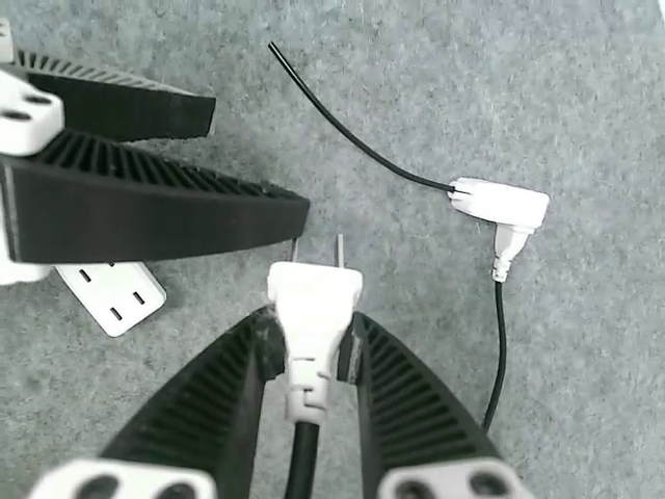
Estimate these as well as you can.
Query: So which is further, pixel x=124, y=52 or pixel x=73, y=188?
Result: Pixel x=124, y=52.
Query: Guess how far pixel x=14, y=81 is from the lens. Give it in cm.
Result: 10.5 cm.
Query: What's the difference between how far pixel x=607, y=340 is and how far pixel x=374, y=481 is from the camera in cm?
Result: 25.3 cm.
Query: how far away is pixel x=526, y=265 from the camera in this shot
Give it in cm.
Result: 30.9 cm.
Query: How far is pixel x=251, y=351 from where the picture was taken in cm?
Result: 11.0 cm.
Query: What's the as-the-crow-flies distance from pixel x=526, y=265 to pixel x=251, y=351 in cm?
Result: 24.5 cm.
